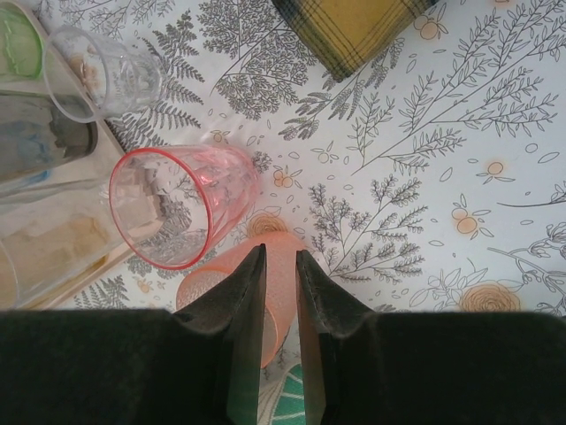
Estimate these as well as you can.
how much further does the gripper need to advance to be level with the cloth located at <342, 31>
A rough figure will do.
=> 14cm
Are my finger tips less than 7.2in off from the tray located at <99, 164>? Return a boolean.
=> false
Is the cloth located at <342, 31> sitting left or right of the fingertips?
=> right
